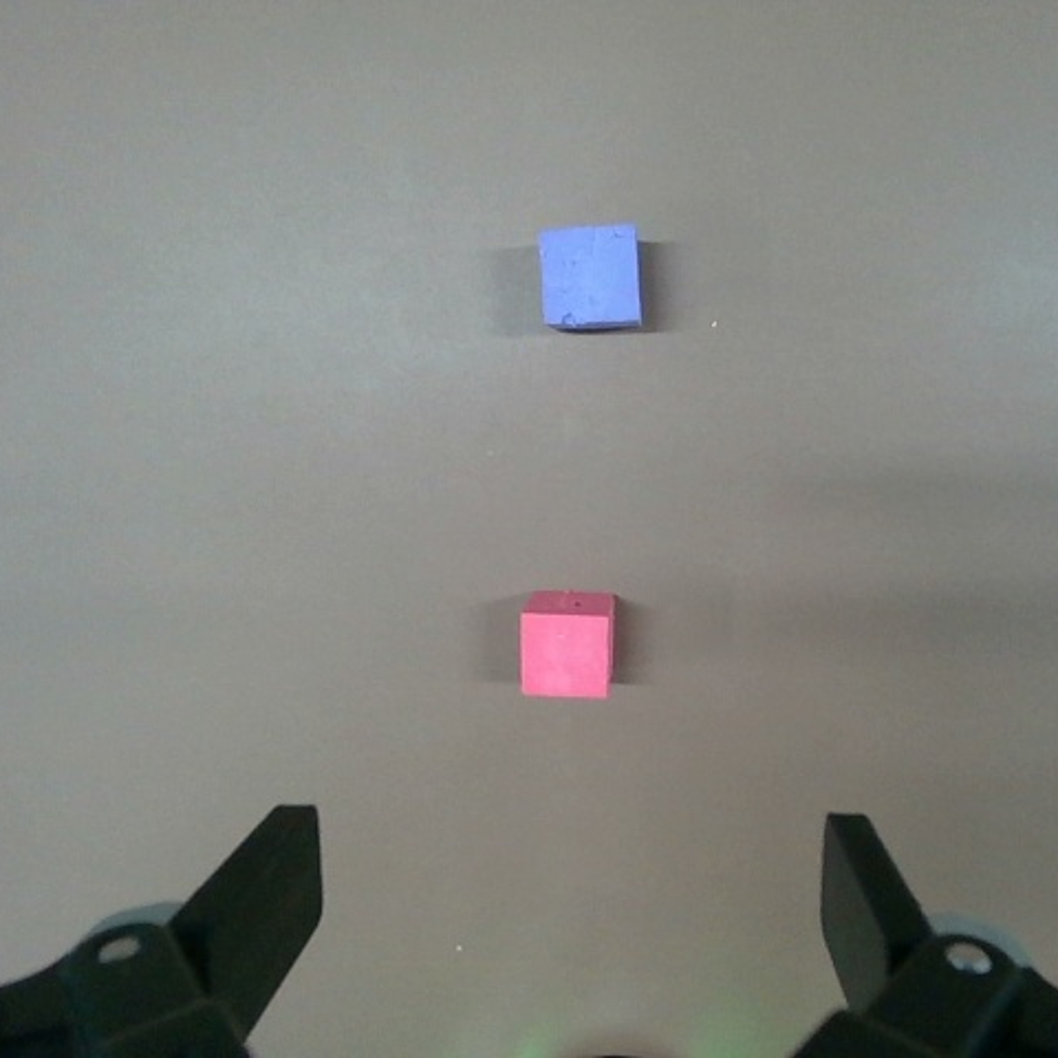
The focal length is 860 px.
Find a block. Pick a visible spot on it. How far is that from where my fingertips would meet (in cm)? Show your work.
Where the fingertips would meet: pixel (572, 861), depth ≈ 16.4 cm
Block: pixel (587, 263), depth ≈ 53.4 cm
Forward = object depth - fingertip depth = 53.4 - 16.4 = 37.0 cm
Right of the fingertips ≈ -1.4 cm
Down from the fingertips ≈ -23.4 cm
Distance = sqrt(forward^2 + right^2 + down^2) = sqrt(37.0^2 + (-1.4)^2 + (-23.4)^2) = 43.8 cm
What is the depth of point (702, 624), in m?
0.634
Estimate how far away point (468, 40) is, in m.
0.566
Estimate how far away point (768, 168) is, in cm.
57.3
